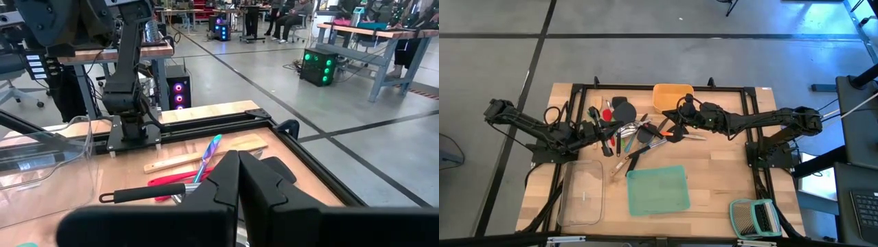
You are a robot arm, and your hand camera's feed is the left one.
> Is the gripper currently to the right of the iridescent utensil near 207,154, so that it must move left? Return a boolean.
True
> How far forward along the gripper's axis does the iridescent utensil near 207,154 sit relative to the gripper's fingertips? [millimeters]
355 mm ahead.
